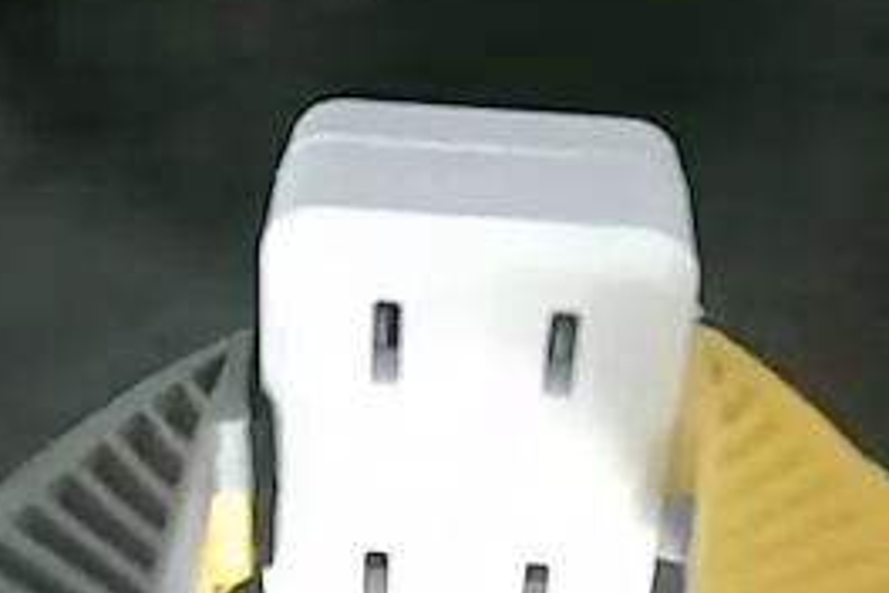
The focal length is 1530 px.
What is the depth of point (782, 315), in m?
0.14
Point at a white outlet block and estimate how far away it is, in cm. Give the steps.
Pixel: (483, 247)
Opposite edges: (263, 418), (667, 446)
Span in the image = √((667 − 263)² + (446 − 418)²) = 405 px
Physical span ≈ 3.0 cm
Distance from the camera = focal length × physical span / span in the image = 1530 × 3.0 / 405 = 11.3 cm
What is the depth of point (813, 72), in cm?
12.9
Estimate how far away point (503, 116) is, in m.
0.11
